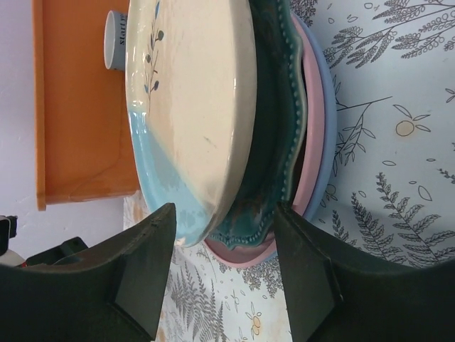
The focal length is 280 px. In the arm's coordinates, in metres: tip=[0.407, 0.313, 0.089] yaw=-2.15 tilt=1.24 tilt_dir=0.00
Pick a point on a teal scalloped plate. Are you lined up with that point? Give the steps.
Teal scalloped plate: pixel (280, 122)
Going straight down, the gripper lands at: (225, 210)
Error right in the image ≈ 0.015 m
Error up in the image ≈ 0.047 m
Image right, in the arm's axes = (cos(yaw), sin(yaw)) = (cos(-2.15), sin(-2.15)) = (-0.547, -0.837)
Image up, in the arm's axes = (-sin(yaw), cos(yaw)) = (0.837, -0.547)
Move = error right · image right + error up · image up = 0.015 · (-0.547, -0.837) + 0.047 · (0.837, -0.547) = (0.031, -0.038) m
Goal = tip + move = (0.407, 0.313) + (0.031, -0.038) = (0.438, 0.275) m
Length of the move = √(0.031² + (-0.038)²) = 0.049 m
Lined up (within 0.02 m)? 0.049 ≥ 0.02, so no
